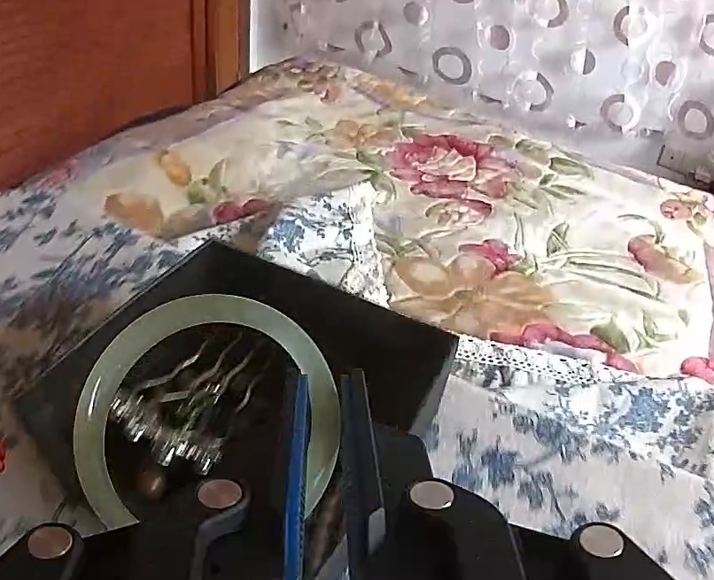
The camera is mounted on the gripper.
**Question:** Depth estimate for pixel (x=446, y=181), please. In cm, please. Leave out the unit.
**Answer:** 104.0

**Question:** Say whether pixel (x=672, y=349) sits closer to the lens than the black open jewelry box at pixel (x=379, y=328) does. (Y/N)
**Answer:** N

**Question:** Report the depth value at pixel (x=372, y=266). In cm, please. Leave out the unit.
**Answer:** 77.7

